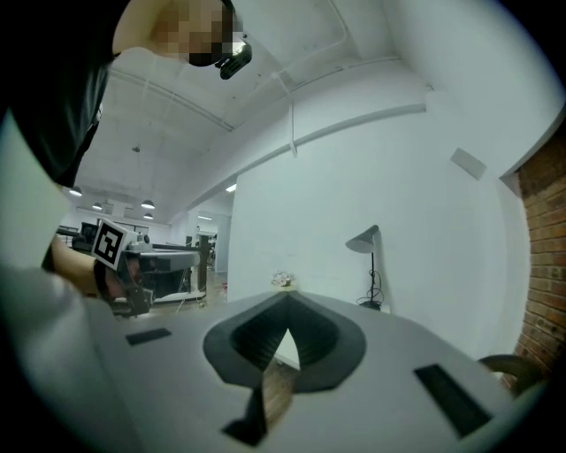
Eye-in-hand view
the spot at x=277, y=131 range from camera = 1.46 m
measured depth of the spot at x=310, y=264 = 0.96 m
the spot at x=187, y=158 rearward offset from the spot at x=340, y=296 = 2.61 m
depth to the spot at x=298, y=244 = 1.06 m
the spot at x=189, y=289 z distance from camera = 2.06 m
